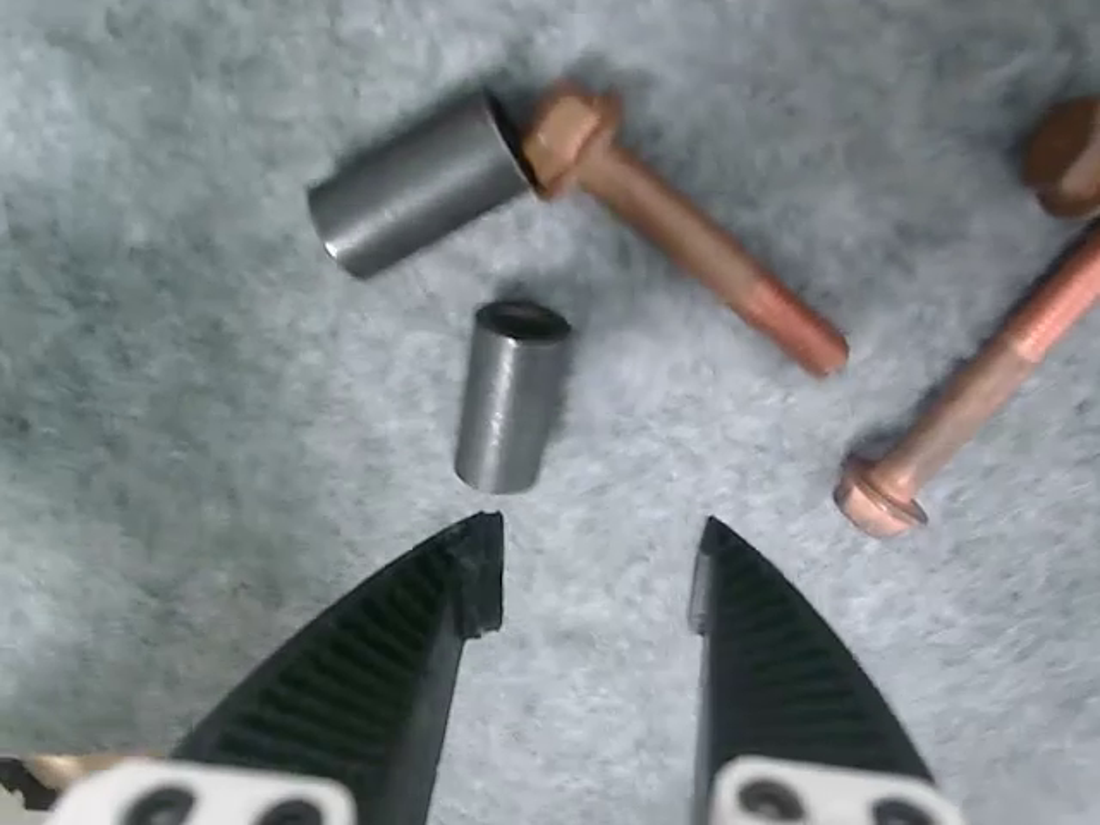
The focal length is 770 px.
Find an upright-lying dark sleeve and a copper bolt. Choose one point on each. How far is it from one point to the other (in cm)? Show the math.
Upright-lying dark sleeve: at (509, 392), depth ≈ 14.2 cm
Copper bolt: at (679, 224), depth ≈ 13.3 cm
Offset in the image plane ≈ 4.1 cm
Depth offset = 14.2 − 13.3 = 0.9 cm
Total distance = √(offset in the image plane² + depth offset²) = √(4.1² + 0.9²) = 4.2 cm
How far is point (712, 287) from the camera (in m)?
0.142
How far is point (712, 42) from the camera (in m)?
0.128
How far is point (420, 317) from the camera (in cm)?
15.1
